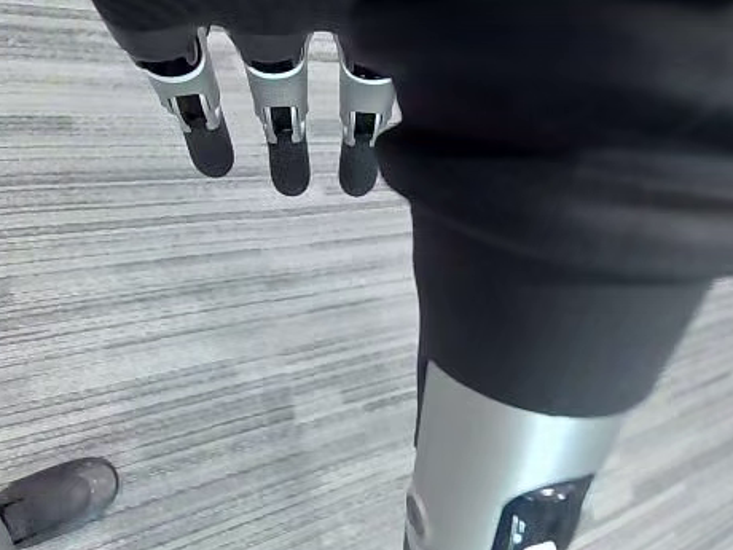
the spot at pixel (x=276, y=338) distance from viewpoint ... 24 inches
range the spot at pixel (x=276, y=338) to the spot at pixel (x=478, y=275) ... 22 inches
Euclidean distance the spot at pixel (x=614, y=413) to the spot at pixel (x=703, y=322) ... 45 inches
the spot at pixel (x=703, y=322) depth (from camera) ... 39 inches
the spot at pixel (x=199, y=415)-the spot at pixel (x=614, y=413) closer to camera ... The spot at pixel (x=614, y=413)
the spot at pixel (x=246, y=333) depth value ... 23 inches
range the spot at pixel (x=246, y=333) to the spot at pixel (x=467, y=53) ... 22 inches
